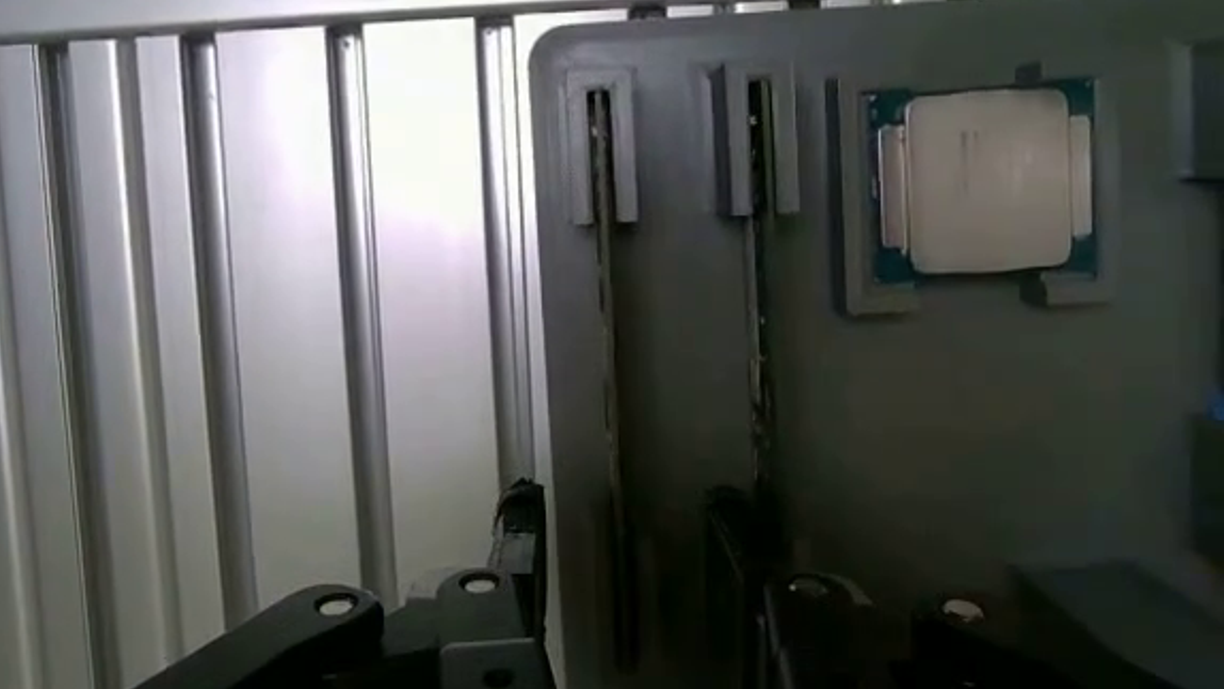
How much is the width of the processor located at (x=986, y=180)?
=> Something like 0.051m.
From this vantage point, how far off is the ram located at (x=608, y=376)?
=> Maybe 0.197m.
